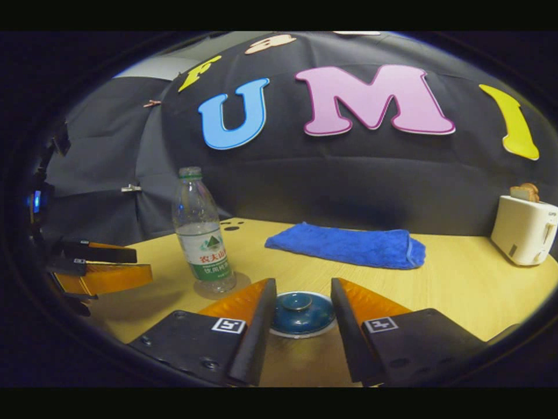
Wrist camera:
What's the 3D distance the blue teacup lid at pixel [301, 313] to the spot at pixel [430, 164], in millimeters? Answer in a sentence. The blue teacup lid at pixel [301, 313] and the spot at pixel [430, 164] are 448 millimeters apart.
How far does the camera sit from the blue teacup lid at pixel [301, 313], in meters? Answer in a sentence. Along the camera's viewing axis, the blue teacup lid at pixel [301, 313] is 0.157 meters out.
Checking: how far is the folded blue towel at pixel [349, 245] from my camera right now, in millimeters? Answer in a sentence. Relative to the camera, the folded blue towel at pixel [349, 245] sits at a depth of 394 millimeters.
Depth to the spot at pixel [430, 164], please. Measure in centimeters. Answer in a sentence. The spot at pixel [430, 164] appears at a camera distance of 32.0 centimeters.
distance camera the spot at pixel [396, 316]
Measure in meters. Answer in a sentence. Looking through the camera, the spot at pixel [396, 316] is about 0.064 meters away.
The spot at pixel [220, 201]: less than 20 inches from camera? No
